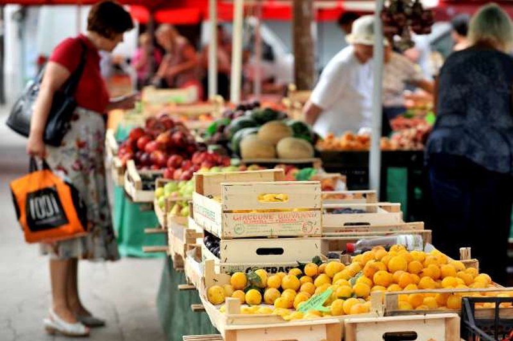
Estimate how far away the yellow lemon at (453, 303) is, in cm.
500.4
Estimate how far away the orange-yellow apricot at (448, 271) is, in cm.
540.3
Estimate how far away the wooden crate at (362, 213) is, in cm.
675.6
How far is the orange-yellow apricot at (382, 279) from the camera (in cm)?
533.9
